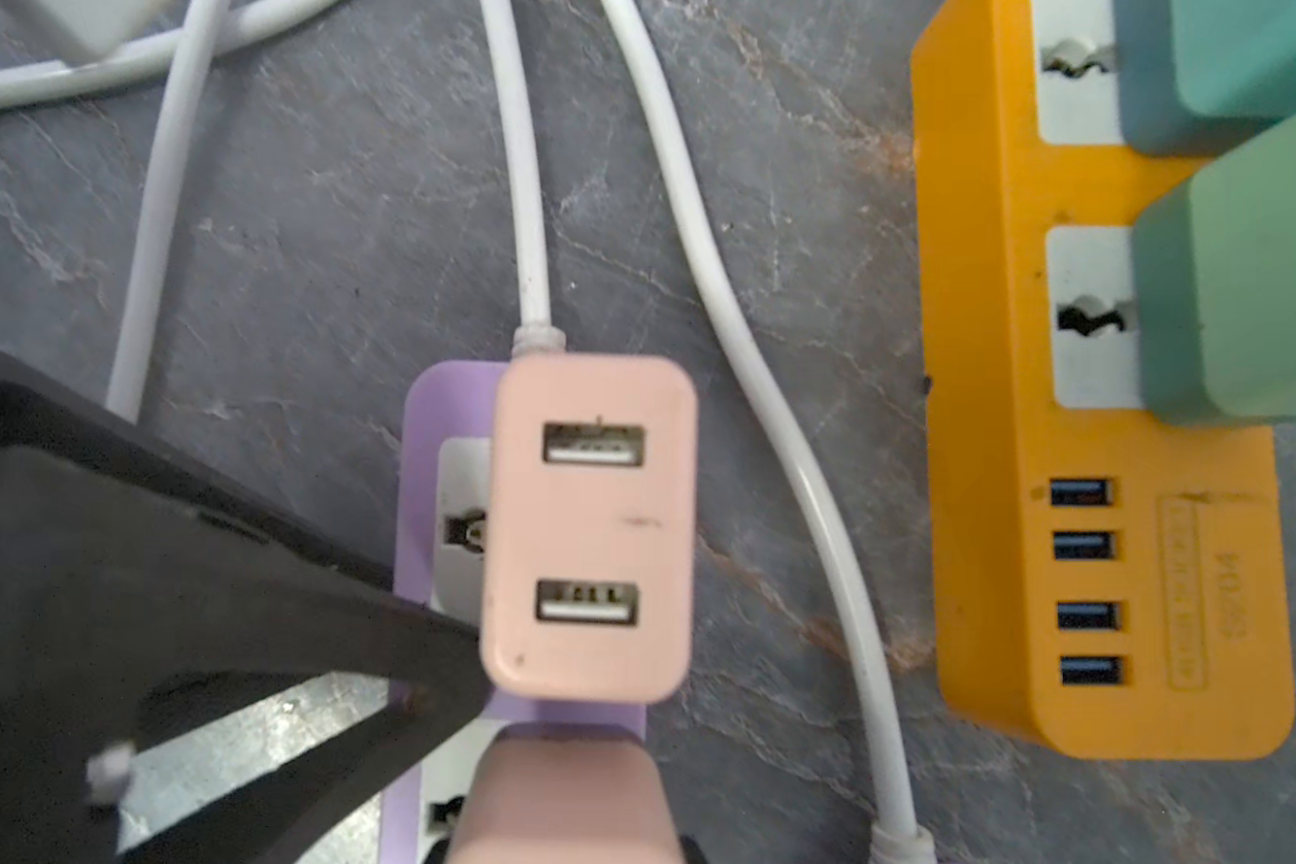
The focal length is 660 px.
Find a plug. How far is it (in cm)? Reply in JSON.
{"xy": [589, 548], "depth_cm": 8.0}
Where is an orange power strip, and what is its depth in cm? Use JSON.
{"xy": [1113, 629], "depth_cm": 12.4}
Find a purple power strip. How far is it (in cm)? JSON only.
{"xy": [453, 394], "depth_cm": 12.8}
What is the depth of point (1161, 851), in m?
0.148
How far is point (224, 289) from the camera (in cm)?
16.2
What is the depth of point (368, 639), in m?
0.092
